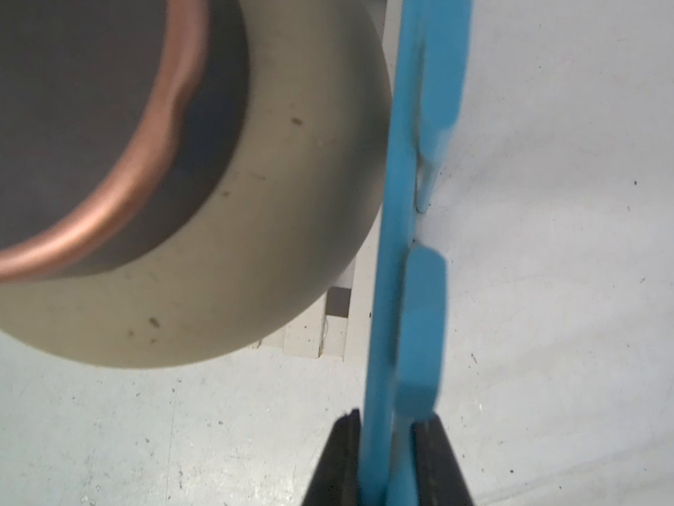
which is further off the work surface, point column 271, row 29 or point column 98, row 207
Point column 98, row 207

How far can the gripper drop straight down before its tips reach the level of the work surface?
12.1 centimetres

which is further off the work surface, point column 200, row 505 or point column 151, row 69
Point column 151, row 69

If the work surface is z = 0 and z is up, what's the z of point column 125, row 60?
16.1 centimetres

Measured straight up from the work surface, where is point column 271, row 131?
13.7 centimetres

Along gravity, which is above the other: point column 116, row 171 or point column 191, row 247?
Point column 116, row 171

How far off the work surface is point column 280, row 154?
13.5 centimetres

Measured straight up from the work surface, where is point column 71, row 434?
0.0 centimetres

